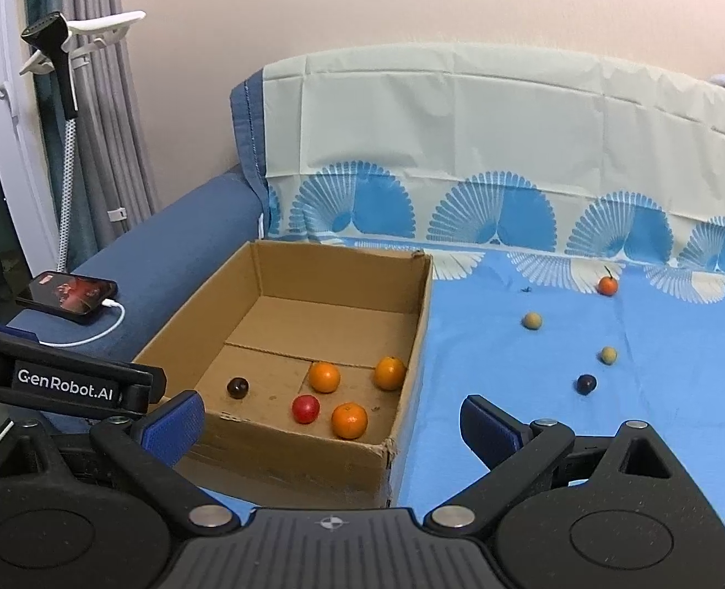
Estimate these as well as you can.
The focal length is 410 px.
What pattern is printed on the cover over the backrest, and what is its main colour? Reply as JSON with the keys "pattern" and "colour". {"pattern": "fan-like shapes", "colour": "blue"}
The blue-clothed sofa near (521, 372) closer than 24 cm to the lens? No.
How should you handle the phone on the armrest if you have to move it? Grip it gently by its edges and avoid tugging on the white cable plugged into it.
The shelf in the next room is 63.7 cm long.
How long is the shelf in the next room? The shelf in the next room is 63.7 cm long.
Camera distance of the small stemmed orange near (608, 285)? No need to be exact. 66 cm.
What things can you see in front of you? I can see a sofa with a cover, an open cardboard box, several small round fruit-like items, a phone with a cable, a curtain and my gripper's jaws.
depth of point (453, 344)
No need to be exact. 60 cm.
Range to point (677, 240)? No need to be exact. 71 cm.
